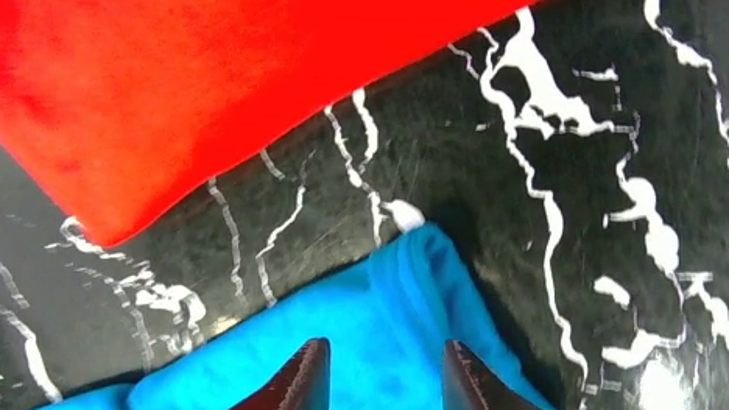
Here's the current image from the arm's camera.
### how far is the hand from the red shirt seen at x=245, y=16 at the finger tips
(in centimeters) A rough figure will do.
10

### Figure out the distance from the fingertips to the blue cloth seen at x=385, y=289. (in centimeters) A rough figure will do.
5

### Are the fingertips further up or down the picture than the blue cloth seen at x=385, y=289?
down

